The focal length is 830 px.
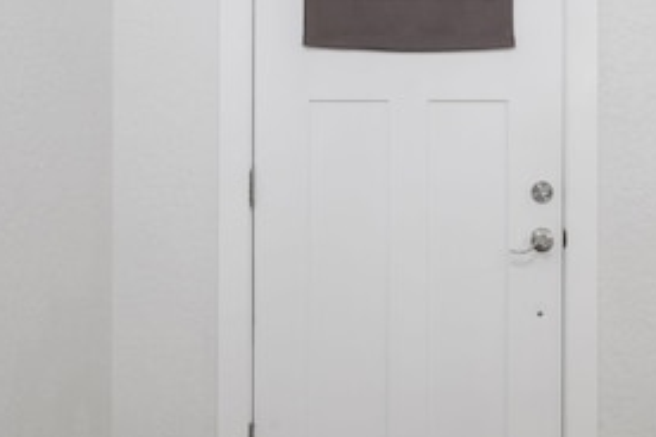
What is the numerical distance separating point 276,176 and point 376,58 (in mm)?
451

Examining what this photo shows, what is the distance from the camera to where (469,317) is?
2414 millimetres

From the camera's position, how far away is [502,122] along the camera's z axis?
92.6 inches

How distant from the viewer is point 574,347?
93.1 inches

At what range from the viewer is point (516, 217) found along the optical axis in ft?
7.78

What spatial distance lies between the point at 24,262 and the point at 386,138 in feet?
3.31

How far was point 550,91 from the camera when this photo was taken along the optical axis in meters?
2.32

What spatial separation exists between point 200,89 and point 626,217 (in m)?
1.29

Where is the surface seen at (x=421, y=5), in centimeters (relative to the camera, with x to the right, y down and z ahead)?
(27, -61, 232)

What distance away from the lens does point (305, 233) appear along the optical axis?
2436 millimetres

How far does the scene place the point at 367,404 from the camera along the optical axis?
2.47m

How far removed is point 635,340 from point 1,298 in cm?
167

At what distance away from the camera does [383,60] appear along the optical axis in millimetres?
2363

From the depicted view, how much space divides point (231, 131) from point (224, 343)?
0.61 metres

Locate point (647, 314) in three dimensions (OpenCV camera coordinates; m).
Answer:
(0.93, 0.28, 2.35)

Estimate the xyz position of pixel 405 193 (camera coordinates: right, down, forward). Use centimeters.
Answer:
(23, -8, 240)

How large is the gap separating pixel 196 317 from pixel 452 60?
1051mm

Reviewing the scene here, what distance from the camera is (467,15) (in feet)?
7.58
